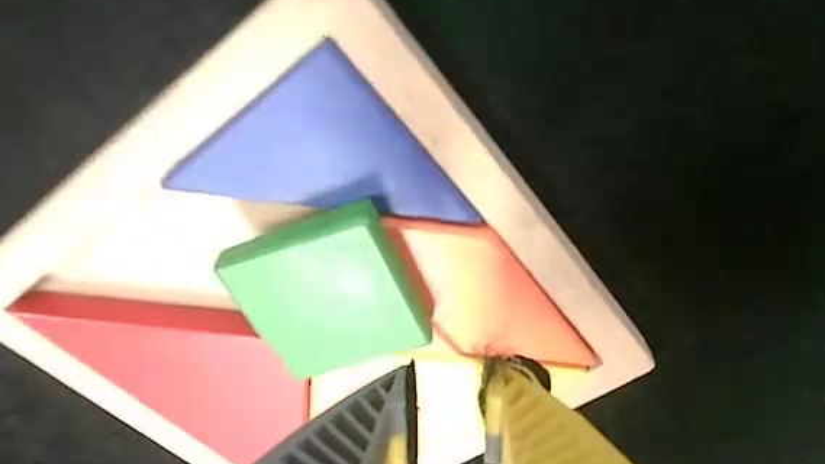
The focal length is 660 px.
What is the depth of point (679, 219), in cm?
14.5
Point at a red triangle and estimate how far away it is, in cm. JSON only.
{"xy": [195, 364], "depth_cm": 16.1}
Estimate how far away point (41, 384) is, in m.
0.171
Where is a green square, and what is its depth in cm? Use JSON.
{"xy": [321, 284], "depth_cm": 13.5}
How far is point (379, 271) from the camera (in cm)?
13.2
